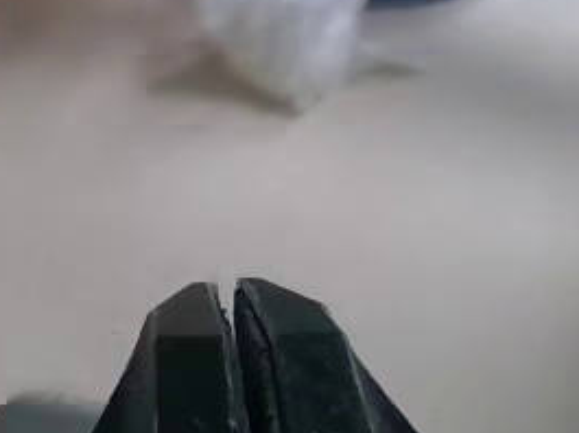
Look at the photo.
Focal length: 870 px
[request] How far is point (x=328, y=16) from where the picture was taken in cm? Number only.
[reply] 32.9
[request] Estimate the camera's range to point (x=40, y=49). (in cm) Number only.
[reply] 35.0
[request] Tell me the distance between point (x=328, y=16) and point (x=40, y=49). (in cm) Number only.
[reply] 11.9
[request] If you measured from the camera, how much farther would point (x=387, y=51) be than point (x=368, y=416) in cm? Number only.
[reply] 31.4
[request] Tell me how far it is between point (x=400, y=425) and point (x=368, y=416). (in cm) Number only.
[reply] 0.4
